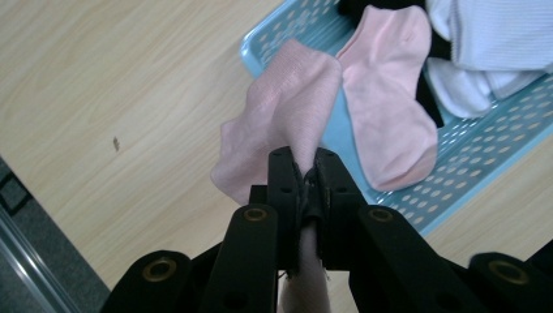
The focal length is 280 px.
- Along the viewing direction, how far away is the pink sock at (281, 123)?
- The z-distance from the camera to the pink sock at (281, 123) is 135 millimetres.
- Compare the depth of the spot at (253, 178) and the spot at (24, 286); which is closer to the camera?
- For the spot at (253, 178) versus the spot at (24, 286), closer to the camera is the spot at (253, 178).
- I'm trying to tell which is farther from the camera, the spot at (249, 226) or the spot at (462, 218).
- From the camera's viewpoint, the farther of the spot at (249, 226) and the spot at (462, 218) is the spot at (462, 218).
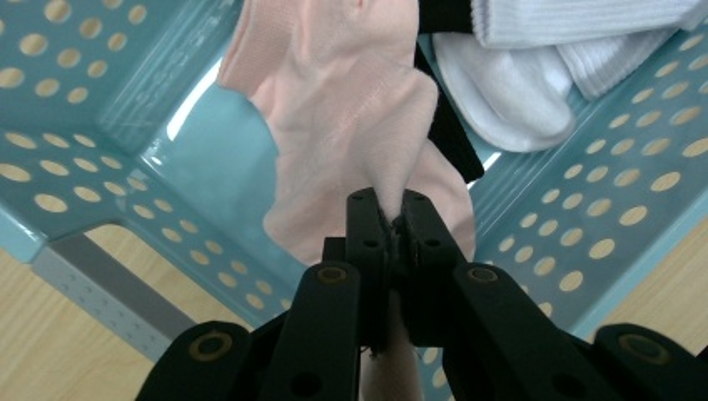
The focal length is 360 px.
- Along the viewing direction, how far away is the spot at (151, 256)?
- The z-distance from the camera to the spot at (151, 256) is 194 millimetres.
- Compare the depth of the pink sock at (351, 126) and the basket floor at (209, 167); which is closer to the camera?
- For the pink sock at (351, 126) versus the basket floor at (209, 167), closer to the camera is the pink sock.
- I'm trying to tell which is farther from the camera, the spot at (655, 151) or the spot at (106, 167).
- From the camera's viewpoint, the farther of the spot at (655, 151) and the spot at (106, 167) is the spot at (106, 167).
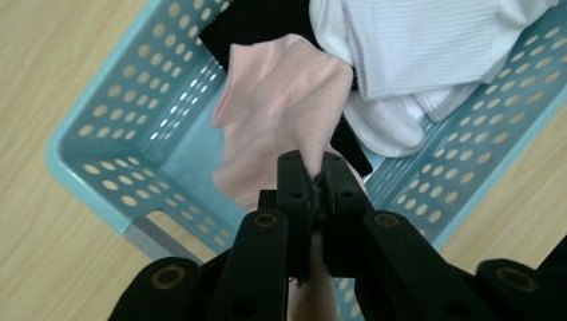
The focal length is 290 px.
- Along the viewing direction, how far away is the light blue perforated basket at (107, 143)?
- The z-distance from the camera to the light blue perforated basket at (107, 143) is 205 millimetres.
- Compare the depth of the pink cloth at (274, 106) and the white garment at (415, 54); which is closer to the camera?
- For the pink cloth at (274, 106) versus the white garment at (415, 54), closer to the camera is the pink cloth.
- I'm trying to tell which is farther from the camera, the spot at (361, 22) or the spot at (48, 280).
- From the camera's viewpoint, the farther of the spot at (361, 22) and the spot at (48, 280) is the spot at (48, 280).
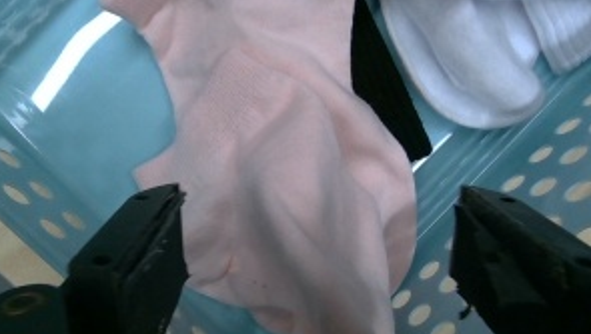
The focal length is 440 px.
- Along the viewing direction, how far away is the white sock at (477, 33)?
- The z-distance from the camera to the white sock at (477, 33) is 161 millimetres.
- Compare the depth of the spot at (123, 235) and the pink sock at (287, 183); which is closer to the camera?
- For the spot at (123, 235) versus the pink sock at (287, 183), closer to the camera is the spot at (123, 235).
